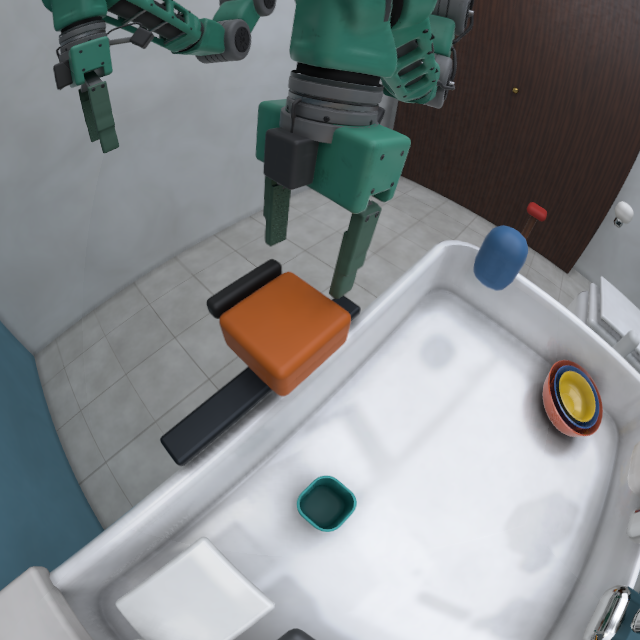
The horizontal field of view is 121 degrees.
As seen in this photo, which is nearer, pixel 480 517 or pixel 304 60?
pixel 304 60

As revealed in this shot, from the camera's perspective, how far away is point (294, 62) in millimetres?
1375

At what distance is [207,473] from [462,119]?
8.706 ft

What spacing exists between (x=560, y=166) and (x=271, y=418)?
2488 millimetres

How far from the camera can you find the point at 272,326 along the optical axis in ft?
0.81

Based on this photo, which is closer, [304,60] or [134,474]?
[304,60]

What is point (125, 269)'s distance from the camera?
145.2 cm

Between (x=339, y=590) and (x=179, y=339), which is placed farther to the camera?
(x=179, y=339)

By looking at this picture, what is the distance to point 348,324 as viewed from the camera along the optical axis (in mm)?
264

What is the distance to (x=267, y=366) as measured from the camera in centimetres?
22.8

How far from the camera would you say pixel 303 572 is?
27.3 cm

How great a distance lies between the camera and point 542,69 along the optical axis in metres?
1.14

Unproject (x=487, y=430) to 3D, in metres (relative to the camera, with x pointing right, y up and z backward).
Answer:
(0.259, -0.171, -0.397)

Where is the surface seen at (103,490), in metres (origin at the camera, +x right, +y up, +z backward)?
(-0.865, -0.681, -0.854)

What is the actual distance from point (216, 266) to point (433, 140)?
2.04 meters

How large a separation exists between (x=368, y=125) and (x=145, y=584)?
1.318 ft

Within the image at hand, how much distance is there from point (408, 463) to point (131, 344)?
54.99 inches

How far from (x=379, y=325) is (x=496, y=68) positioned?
2.38 metres

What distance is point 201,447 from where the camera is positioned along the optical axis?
240 millimetres

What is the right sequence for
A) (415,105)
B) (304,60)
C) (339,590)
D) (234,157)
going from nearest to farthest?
(304,60) < (339,590) < (234,157) < (415,105)

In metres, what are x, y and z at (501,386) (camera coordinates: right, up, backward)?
(0.311, -0.114, -0.446)

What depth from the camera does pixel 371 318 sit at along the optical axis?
369mm

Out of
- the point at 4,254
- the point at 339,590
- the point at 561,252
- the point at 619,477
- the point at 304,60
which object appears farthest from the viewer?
the point at 561,252
